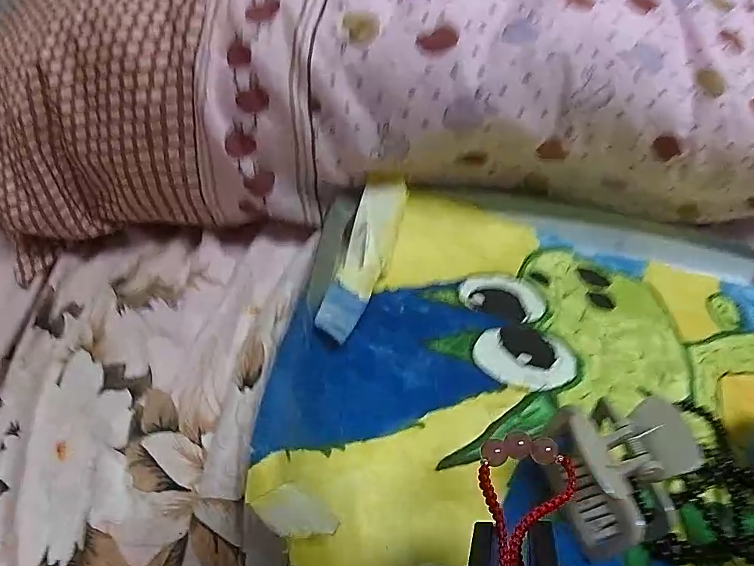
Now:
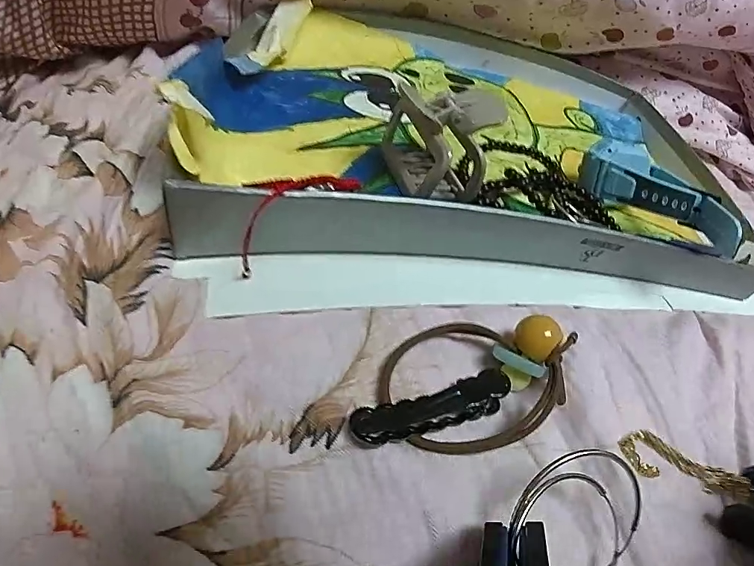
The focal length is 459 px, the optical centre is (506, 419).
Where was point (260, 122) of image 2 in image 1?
[380, 413]
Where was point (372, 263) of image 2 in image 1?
out of view
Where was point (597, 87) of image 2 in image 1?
[731, 256]
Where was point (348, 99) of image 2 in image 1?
[479, 351]
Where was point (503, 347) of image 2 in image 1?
out of view
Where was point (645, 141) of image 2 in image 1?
out of view
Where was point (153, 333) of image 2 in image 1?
out of view
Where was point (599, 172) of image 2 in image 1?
out of view
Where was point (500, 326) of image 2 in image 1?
out of view
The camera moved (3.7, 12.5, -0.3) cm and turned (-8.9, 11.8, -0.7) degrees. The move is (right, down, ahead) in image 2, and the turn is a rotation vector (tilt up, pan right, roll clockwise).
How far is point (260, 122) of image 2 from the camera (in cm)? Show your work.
Match in image 1: (380, 413)
Lens distortion: too large to triangulate
Depth by eye ≈ 18.0 cm
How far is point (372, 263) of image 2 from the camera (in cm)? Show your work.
Match in image 1: out of view, so can't triangulate
Depth by eye ≈ 16.9 cm
